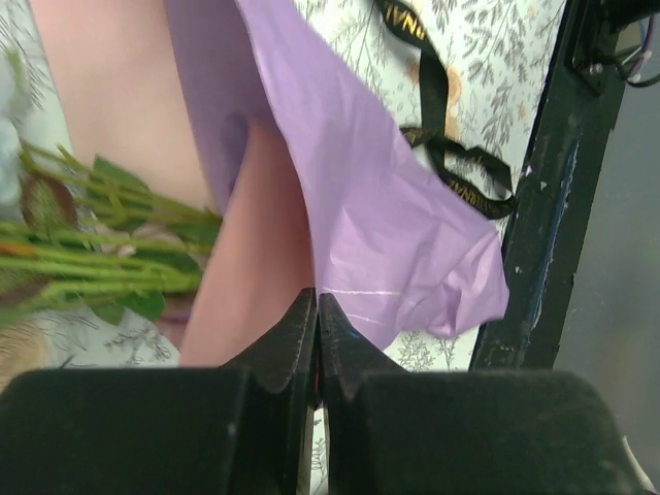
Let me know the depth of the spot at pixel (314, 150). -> Approx. 16.3 centimeters
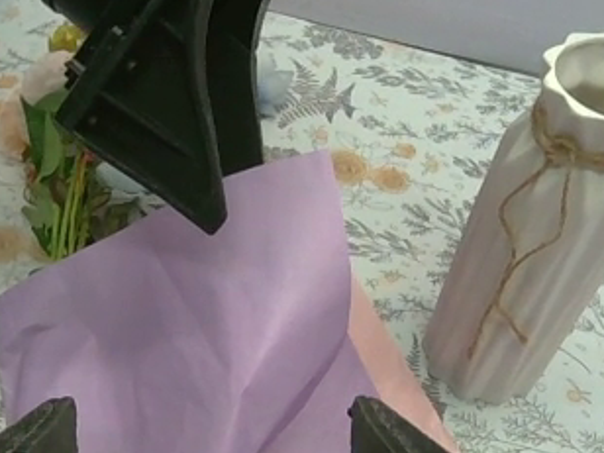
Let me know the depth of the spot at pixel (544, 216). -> Approx. 39.1 centimeters
